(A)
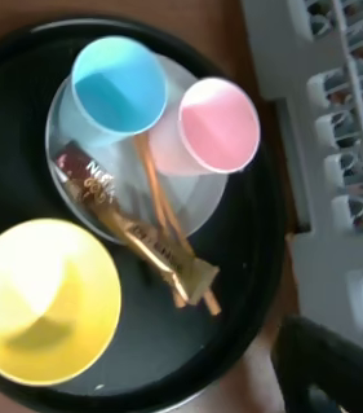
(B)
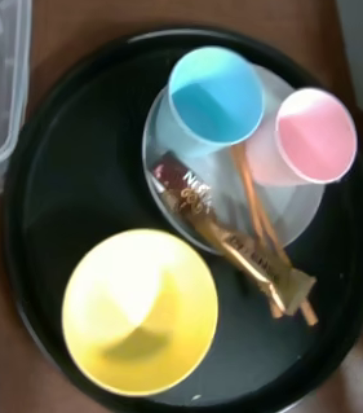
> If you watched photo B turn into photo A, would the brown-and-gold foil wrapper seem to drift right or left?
left
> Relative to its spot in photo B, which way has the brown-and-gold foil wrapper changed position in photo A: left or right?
left
